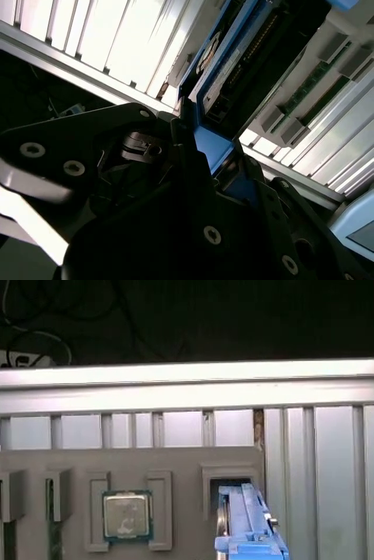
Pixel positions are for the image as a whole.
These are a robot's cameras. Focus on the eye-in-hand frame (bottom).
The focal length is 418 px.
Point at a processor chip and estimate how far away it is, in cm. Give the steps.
Location: (127, 516)
Edges: (102, 517), (151, 515)
Size in the image = sqrt((151 - 102)^2 + (517 - 515)^2) = 49 px
Physical size ≈ 3.6 cm
Distance = focal length * physical size / size in the image = 418 * 3.6 / 49 = 30.7 cm
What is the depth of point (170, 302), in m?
1.160
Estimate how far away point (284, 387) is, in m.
0.333
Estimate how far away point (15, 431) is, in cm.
32.5
